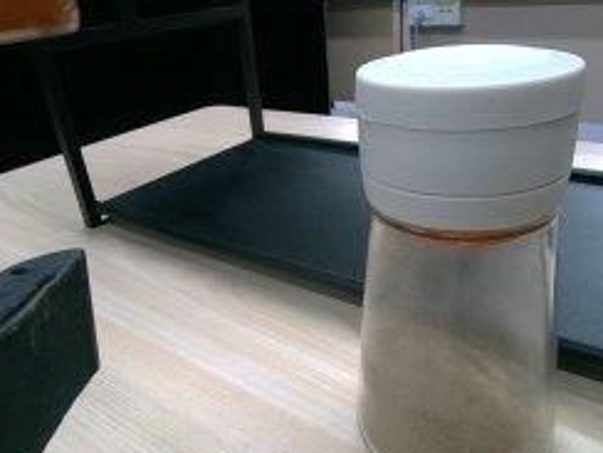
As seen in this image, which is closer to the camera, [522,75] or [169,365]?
[522,75]

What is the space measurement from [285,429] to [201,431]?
32mm

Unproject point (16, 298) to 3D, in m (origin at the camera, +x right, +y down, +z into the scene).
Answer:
(-0.039, 0.010, 0.073)

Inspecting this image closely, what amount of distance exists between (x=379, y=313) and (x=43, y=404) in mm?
98

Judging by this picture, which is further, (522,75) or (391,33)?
(391,33)

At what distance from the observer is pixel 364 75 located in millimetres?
130

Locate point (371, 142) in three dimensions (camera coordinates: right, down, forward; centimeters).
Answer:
(1.7, -2.0, 13.1)

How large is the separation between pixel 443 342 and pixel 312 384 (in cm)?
9.1

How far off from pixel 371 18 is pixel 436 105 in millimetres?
1791

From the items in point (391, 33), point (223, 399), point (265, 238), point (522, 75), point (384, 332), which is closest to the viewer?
point (522, 75)

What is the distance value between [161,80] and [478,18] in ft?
3.117

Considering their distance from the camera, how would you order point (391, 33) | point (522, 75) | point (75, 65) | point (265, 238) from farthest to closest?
point (391, 33), point (75, 65), point (265, 238), point (522, 75)

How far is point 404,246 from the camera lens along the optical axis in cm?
13.8

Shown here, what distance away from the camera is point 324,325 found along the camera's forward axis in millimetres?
257

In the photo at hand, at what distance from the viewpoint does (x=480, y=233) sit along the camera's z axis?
0.128 meters

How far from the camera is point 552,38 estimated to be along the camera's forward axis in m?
1.503

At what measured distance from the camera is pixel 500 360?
145mm

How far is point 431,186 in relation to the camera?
124 mm

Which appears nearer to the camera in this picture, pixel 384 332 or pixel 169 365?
pixel 384 332

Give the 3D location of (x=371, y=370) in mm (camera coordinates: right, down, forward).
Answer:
(22, 44, 165)

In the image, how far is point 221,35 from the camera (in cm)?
150.3

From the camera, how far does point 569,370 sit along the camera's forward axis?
0.215 metres

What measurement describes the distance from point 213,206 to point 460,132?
270 millimetres
